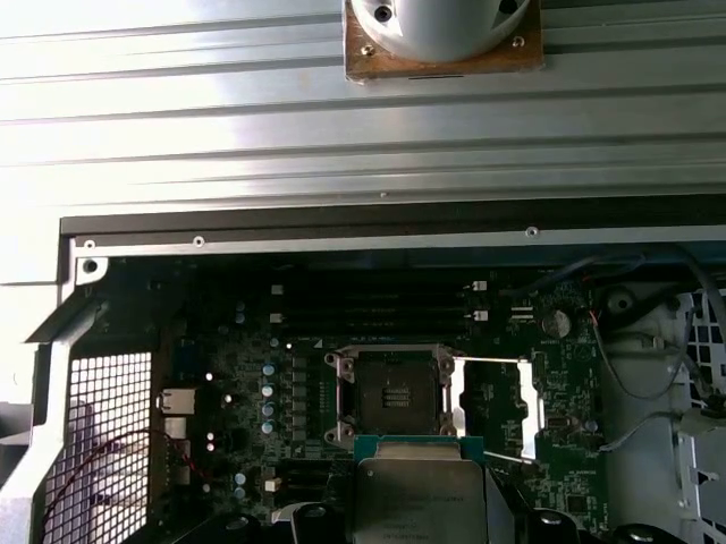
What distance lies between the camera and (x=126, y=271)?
23.1 centimetres

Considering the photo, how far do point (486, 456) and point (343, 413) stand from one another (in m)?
0.104

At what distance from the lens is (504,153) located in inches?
13.96

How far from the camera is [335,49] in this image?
1.233ft

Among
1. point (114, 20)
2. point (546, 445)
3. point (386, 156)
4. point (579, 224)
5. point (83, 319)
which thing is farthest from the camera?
point (114, 20)

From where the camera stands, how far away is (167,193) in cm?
37.1

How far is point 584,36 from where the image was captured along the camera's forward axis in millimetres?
359

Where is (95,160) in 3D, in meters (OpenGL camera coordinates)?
(-0.227, 0.099, -0.379)

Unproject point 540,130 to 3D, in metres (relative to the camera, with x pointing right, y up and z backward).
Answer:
(0.140, 0.115, -0.354)

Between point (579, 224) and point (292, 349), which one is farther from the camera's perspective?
point (292, 349)

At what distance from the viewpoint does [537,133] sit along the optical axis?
355 mm

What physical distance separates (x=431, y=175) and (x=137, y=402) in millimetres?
266

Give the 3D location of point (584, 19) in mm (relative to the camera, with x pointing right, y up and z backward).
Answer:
(178, 207, -359)

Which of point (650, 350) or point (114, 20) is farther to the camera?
point (114, 20)

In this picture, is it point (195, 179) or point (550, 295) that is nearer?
point (550, 295)

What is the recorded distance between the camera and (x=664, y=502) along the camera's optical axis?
0.315 meters

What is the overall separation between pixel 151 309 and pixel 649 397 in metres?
0.342

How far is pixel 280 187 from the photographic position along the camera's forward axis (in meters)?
0.364

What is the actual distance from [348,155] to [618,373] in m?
0.263

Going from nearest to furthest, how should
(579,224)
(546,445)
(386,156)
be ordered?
(579,224), (546,445), (386,156)

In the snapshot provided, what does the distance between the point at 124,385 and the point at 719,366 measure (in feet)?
1.228

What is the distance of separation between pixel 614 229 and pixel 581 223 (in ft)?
0.042

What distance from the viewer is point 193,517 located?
0.320 meters
